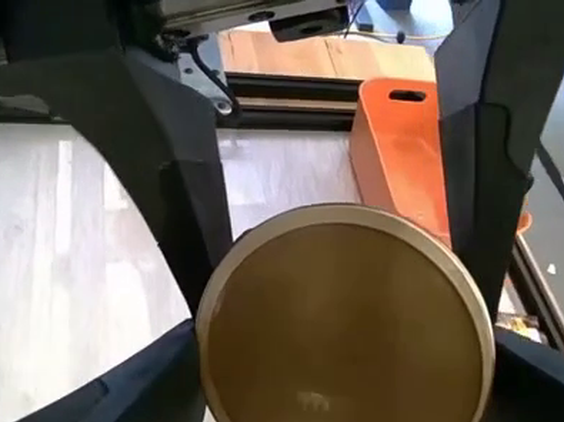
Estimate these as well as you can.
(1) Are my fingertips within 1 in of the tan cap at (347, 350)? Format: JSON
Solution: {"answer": true}
